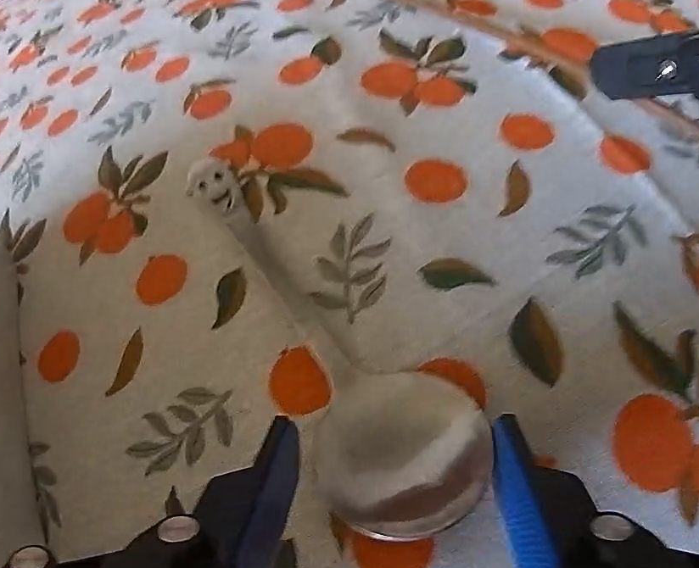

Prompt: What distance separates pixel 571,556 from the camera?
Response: 3 inches.

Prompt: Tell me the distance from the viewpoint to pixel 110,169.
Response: 8 inches.

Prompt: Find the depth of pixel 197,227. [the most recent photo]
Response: 7 inches.

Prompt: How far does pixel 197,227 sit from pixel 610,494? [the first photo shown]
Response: 6 inches.

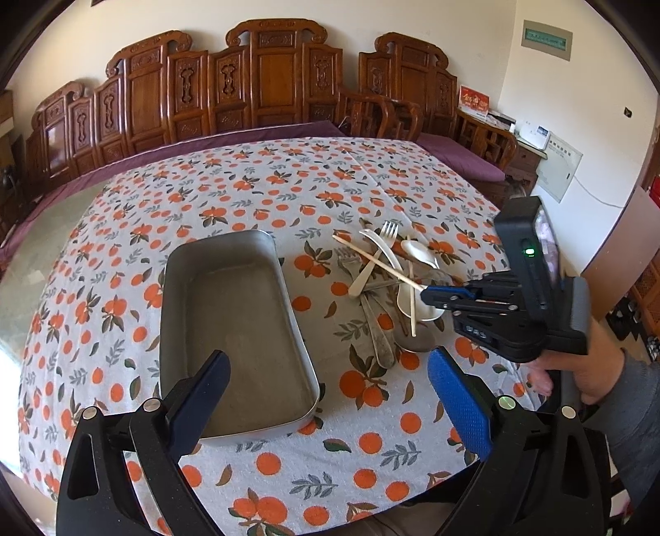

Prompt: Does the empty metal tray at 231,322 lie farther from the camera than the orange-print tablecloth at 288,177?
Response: No.

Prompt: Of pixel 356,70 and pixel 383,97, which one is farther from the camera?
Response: Pixel 356,70.

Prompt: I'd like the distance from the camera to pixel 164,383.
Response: 6 inches.

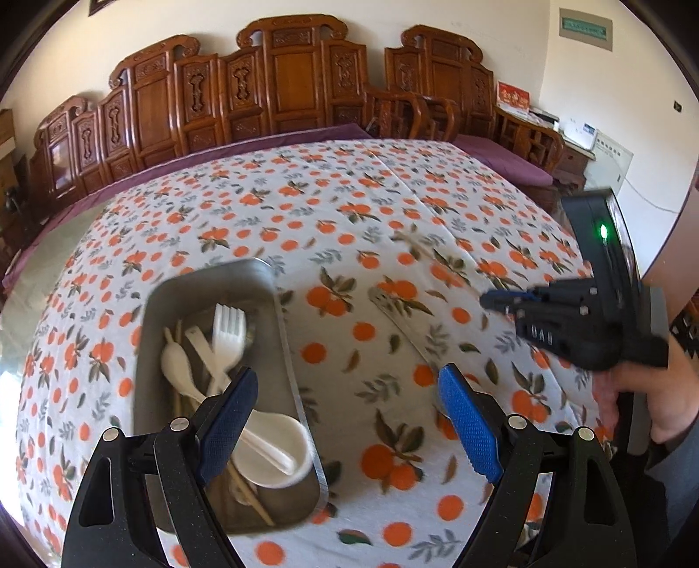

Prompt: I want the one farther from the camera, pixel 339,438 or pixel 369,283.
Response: Pixel 369,283.

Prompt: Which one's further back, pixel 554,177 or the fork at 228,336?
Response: Pixel 554,177.

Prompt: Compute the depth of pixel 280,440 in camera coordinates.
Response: 6 inches.

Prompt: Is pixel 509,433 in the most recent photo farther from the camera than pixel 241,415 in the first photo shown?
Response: No.

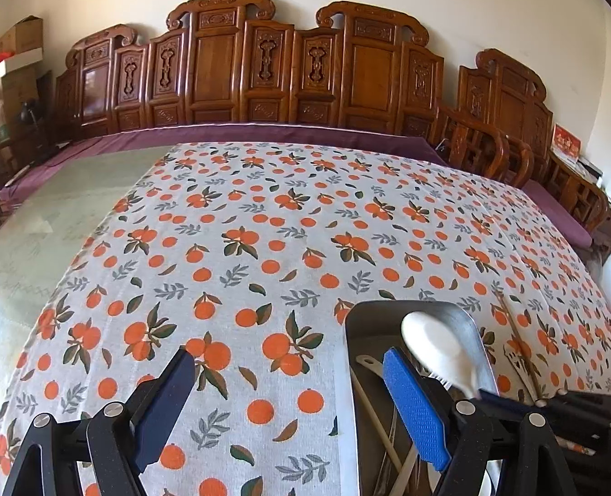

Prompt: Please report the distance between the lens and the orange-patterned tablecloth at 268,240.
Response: 14 inches.

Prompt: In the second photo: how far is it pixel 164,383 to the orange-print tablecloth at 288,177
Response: 17 inches.

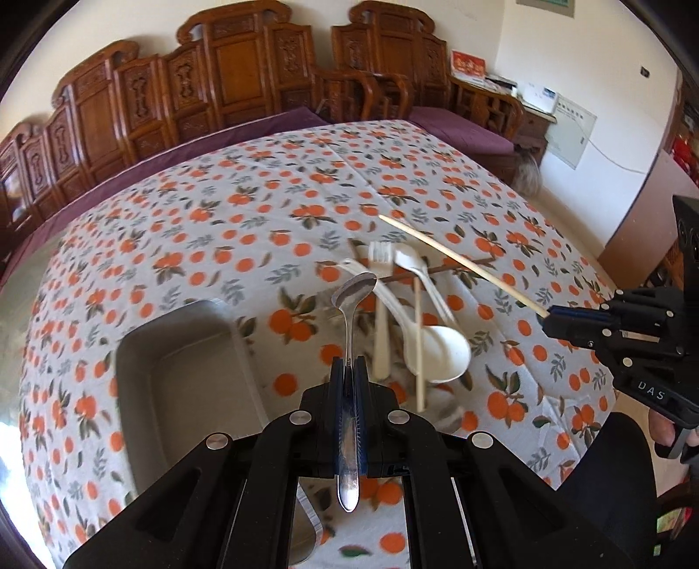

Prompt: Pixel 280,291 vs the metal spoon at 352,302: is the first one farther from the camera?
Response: Yes.

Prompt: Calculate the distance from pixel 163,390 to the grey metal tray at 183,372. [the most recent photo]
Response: 1 inch.

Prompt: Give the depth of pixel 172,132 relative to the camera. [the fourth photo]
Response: 41 inches.

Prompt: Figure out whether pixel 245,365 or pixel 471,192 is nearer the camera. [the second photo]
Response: Pixel 245,365.

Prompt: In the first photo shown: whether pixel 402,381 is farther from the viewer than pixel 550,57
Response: No.

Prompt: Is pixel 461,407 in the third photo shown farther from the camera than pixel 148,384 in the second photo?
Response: No.

